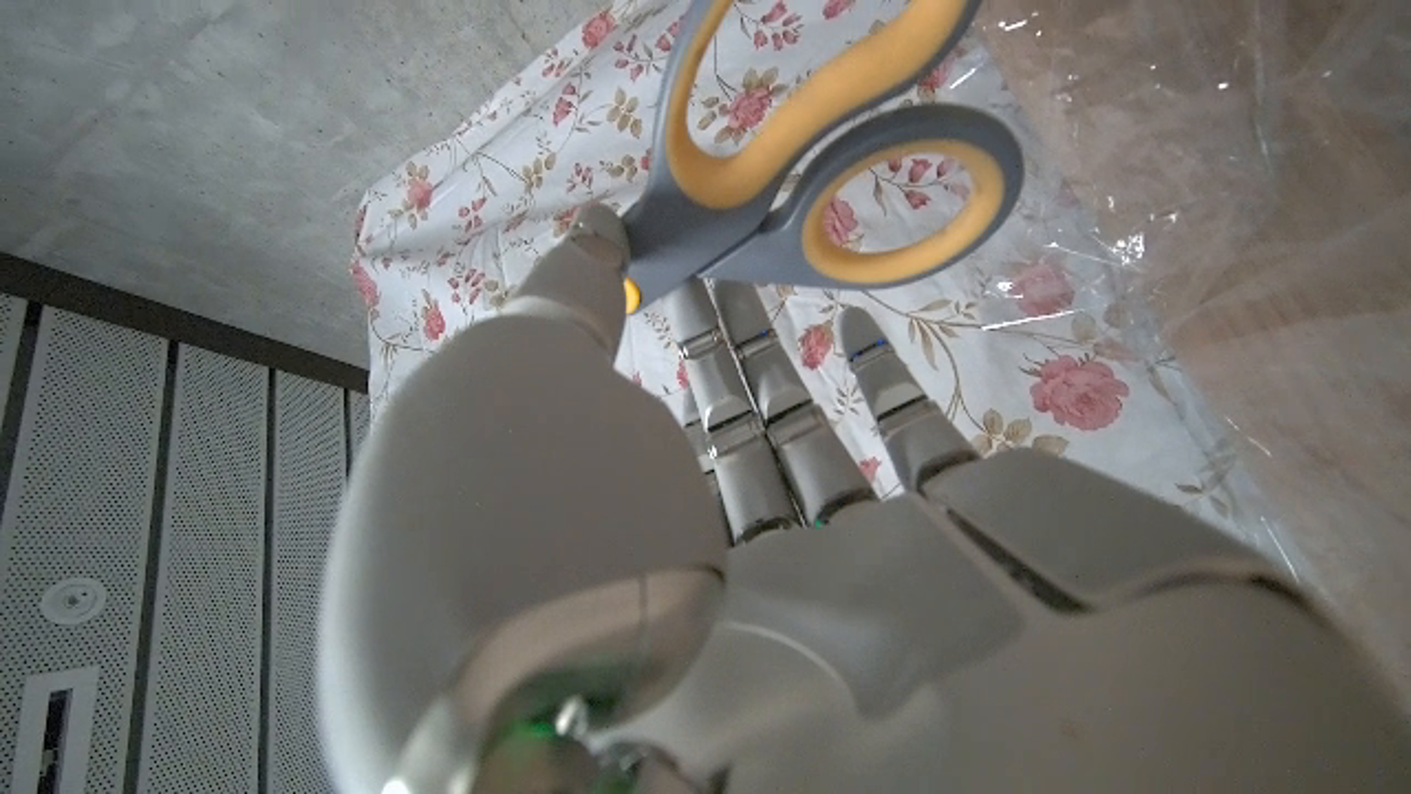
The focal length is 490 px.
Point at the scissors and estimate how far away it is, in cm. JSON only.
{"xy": [708, 230], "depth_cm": 12.7}
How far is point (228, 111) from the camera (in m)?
0.838
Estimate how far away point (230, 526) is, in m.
1.119
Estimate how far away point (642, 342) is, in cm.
55.4
